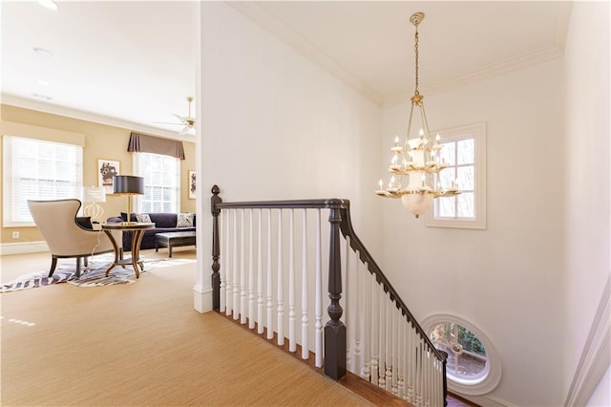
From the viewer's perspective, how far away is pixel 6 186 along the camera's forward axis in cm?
488

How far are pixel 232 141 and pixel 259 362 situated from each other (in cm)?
175

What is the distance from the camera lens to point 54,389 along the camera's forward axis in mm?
1229

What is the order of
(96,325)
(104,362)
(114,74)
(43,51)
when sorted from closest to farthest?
(104,362) → (96,325) → (43,51) → (114,74)

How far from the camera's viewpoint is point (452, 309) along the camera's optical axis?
155 inches

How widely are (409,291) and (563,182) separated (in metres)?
2.55

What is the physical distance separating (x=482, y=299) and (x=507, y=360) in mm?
816

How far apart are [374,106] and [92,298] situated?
4.68 meters

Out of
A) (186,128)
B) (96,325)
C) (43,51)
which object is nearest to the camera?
(96,325)

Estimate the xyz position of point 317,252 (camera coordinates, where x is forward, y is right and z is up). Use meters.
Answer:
(1.45, 0.07, -0.27)

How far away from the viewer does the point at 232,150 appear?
2.36 metres

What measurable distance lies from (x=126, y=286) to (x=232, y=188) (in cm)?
182

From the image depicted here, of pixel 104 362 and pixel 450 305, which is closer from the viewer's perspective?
pixel 104 362

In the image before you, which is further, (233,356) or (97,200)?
(97,200)

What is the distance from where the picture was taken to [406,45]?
317 cm

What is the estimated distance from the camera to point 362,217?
167 inches

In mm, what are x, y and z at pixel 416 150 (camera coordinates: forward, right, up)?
(2486, 1063, 507)

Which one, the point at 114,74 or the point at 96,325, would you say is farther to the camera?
the point at 114,74

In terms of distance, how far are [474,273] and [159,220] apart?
6.58 metres

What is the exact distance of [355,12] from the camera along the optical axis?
8.70 ft

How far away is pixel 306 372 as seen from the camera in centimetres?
141

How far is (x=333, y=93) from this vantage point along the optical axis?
11.9 feet

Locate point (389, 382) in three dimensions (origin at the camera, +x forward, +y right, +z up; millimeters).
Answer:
(2035, 654, -1401)
